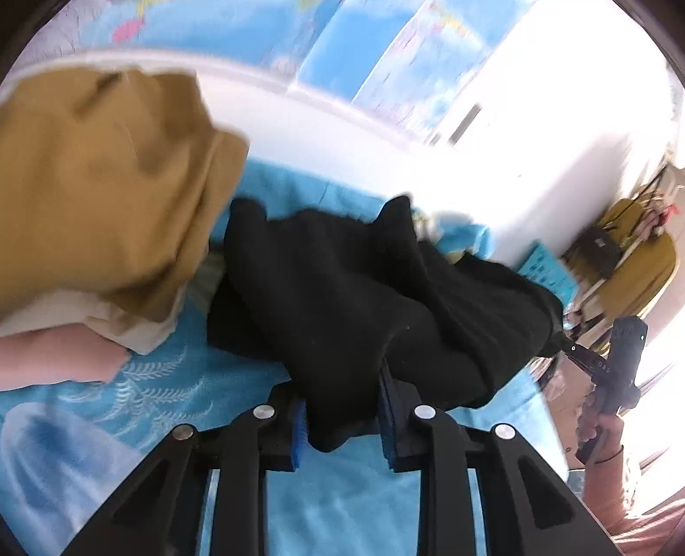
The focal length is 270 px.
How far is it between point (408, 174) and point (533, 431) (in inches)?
18.26

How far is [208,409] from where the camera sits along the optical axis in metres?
0.139

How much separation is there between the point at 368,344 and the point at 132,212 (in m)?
0.113

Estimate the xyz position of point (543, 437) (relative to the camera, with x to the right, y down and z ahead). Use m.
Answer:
(0.336, 0.258, 0.297)

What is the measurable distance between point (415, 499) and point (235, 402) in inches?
6.33

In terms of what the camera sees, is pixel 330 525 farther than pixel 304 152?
No

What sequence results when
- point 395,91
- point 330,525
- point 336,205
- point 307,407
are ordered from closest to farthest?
point 307,407
point 330,525
point 395,91
point 336,205

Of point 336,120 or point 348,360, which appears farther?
point 336,120

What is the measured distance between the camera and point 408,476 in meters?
0.171

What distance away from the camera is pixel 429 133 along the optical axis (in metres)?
0.354

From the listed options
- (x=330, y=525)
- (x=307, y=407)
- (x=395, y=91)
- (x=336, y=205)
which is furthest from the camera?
(x=336, y=205)

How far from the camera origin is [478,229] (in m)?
0.523

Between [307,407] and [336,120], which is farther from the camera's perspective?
[336,120]

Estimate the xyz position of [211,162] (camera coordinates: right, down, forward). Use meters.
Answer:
(-0.068, -0.061, 0.121)

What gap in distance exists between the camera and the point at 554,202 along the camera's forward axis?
0.592 meters

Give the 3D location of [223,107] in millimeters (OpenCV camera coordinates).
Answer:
(-136, -199, 246)

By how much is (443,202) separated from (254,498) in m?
0.524

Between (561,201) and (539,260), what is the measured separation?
218 mm

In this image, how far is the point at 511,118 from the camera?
0.350 m

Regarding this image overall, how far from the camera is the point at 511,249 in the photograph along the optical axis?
0.715m

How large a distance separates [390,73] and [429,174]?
0.634ft

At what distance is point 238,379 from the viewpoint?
0.164 meters

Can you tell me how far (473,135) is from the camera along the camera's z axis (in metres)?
0.369
